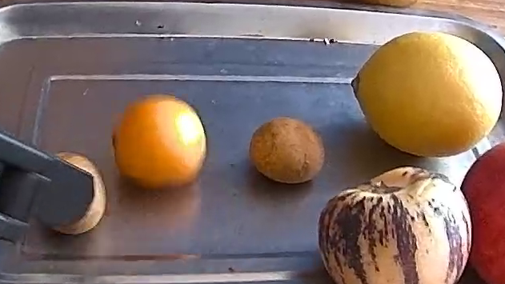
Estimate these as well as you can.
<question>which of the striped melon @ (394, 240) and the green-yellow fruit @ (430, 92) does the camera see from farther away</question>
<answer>the green-yellow fruit</answer>
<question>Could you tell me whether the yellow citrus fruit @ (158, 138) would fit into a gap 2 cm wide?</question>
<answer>No.</answer>
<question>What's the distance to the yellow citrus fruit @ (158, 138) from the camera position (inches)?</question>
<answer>8.5 in.</answer>
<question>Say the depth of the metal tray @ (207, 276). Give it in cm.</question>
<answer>That's 21.0 cm.</answer>
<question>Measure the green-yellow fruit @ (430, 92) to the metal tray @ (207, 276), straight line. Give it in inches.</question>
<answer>Around 4.5 in.</answer>
